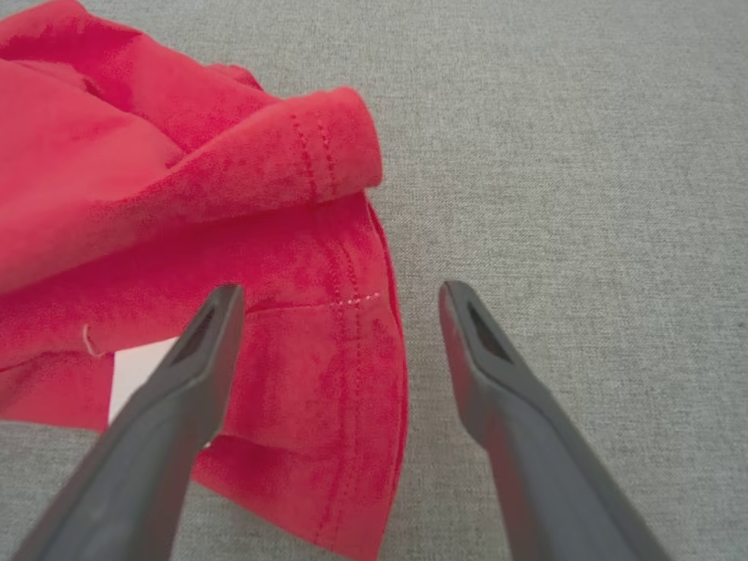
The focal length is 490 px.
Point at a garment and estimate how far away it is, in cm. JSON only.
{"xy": [3, 188], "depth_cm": 14.4}
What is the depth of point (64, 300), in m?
0.14
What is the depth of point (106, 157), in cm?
14.3
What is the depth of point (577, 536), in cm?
6.1
